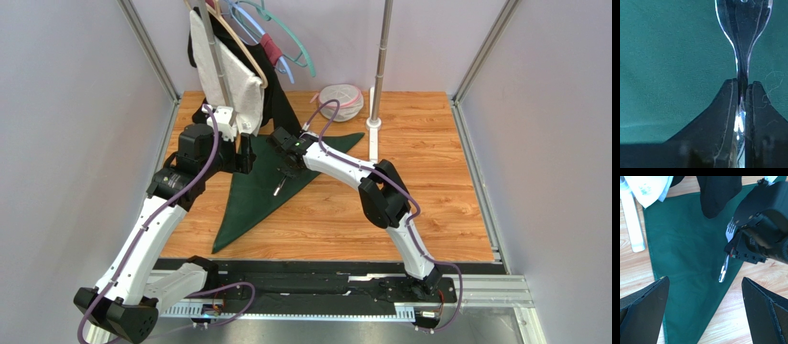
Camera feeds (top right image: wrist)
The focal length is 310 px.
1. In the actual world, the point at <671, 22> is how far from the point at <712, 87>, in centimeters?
5.1
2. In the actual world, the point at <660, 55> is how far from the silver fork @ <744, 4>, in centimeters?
10.0
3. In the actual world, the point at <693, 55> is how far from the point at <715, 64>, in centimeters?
1.6
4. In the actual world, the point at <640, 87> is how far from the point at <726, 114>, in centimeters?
14.7
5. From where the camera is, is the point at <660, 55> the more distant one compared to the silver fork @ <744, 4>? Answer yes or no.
yes
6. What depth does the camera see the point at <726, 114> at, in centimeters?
10.1
